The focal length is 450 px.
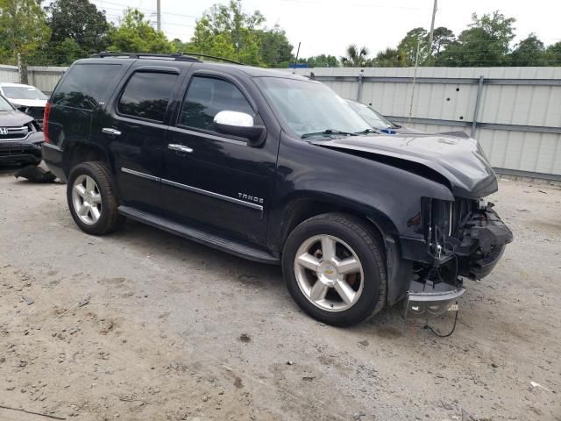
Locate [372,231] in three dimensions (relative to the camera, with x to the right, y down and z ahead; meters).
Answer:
(0.66, 0.15, 3.23)

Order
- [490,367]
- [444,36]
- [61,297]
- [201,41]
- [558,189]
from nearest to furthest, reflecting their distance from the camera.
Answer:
[490,367], [61,297], [558,189], [201,41], [444,36]

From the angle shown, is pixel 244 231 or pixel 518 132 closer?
pixel 244 231

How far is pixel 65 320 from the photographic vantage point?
3.29 m

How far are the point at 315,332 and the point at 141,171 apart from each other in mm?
2361

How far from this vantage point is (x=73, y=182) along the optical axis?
504cm

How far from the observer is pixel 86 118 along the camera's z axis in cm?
486

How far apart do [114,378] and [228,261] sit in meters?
2.04

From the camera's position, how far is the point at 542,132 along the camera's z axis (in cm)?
1084

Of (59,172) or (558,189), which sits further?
(558,189)

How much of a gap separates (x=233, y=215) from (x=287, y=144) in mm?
794

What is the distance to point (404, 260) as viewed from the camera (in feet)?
10.2

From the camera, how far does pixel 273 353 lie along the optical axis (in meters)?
3.02

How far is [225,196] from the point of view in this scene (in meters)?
3.84

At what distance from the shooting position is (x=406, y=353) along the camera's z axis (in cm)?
313

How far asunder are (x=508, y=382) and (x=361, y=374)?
37.4 inches

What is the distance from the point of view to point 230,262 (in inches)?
181

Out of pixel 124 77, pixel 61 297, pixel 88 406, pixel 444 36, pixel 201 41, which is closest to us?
pixel 88 406

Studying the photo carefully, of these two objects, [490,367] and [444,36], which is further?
[444,36]

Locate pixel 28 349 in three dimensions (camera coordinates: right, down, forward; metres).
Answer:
(-1.64, 0.91, 2.91)

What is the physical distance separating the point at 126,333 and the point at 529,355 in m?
2.87

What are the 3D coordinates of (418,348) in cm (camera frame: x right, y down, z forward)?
(99, 99, 321)

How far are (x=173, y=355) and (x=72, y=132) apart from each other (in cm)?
320
